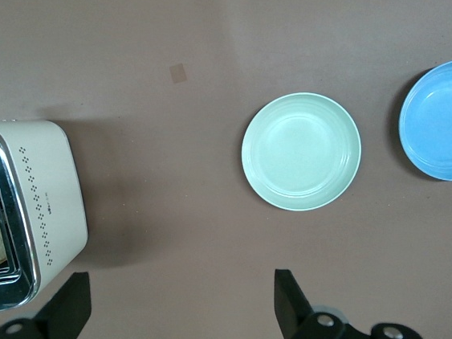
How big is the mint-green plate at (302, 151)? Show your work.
Actual size ≈ 20.1 cm
Opposite edges: (241, 151), (360, 151)
Apparent size = 360 - 241 = 119 px
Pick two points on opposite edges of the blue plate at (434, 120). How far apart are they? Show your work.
Actual size ≈ 17.0 cm
Opposite edges: (428, 71), (428, 175)
Apparent size = 175 - 71 = 104 px
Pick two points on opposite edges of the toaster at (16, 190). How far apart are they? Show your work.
Actual size ≈ 25.1 cm
Opposite edges: (16, 120), (16, 306)
Apparent size = 306 - 120 = 186 px
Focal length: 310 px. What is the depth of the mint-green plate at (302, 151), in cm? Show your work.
Distance from the camera = focal length · actual size / apparent size = 310 · 20.1 / 119 = 52.4 cm
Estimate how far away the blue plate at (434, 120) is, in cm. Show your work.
Distance from the camera = focal length · actual size / apparent size = 310 · 17.0 / 104 = 50.7 cm
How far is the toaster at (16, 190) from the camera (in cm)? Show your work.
Distance from the camera = focal length · actual size / apparent size = 310 · 25.1 / 186 = 41.8 cm
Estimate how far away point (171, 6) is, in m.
0.516
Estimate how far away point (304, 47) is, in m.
0.518
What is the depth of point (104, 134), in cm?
54.9
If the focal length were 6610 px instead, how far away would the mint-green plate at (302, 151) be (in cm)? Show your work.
Distance from the camera = focal length · actual size / apparent size = 6610 · 20.1 / 119 = 1116.5 cm
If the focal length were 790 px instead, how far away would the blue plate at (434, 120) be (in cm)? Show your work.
Distance from the camera = focal length · actual size / apparent size = 790 · 17.0 / 104 = 129.1 cm
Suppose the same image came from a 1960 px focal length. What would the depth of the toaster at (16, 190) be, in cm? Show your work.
Distance from the camera = focal length · actual size / apparent size = 1960 · 25.1 / 186 = 264.5 cm
